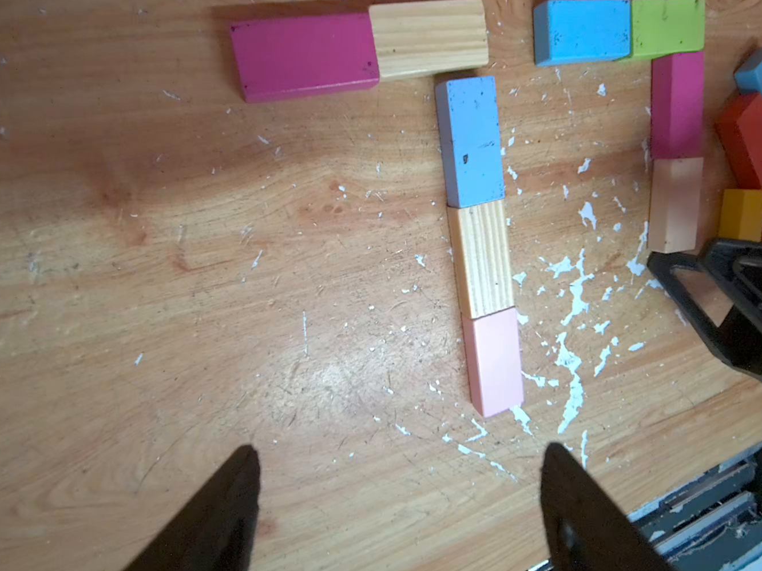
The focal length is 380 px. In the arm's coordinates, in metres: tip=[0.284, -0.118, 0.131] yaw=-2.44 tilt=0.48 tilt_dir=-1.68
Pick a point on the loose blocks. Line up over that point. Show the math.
Loose blocks: pixel (749, 139)
Going straight down, the gripper lands at: (323, 319)
Error right in the image: about 0.299 m
Error up in the image: about 0.093 m
Image right, in the arm's axes = (cos(yaw), sin(yaw)) = (cos(-2.44), sin(-2.44)) = (-0.764, -0.645)
Image up, in the arm's axes = (-sin(yaw), cos(yaw)) = (0.645, -0.764)
Move = error right * image right + error up * image up = 0.299 * (-0.764, -0.645) + 0.093 * (0.645, -0.764) = (-0.168, -0.264) m
Goal = tip + move = (0.284, -0.118) + (-0.168, -0.264) = (0.116, -0.382) m
Length of the move = sqrt((-0.168)^2 + (-0.264)^2) = 0.313 m
Already lined up (within 0.02 m)? 0.313 >= 0.02, so no
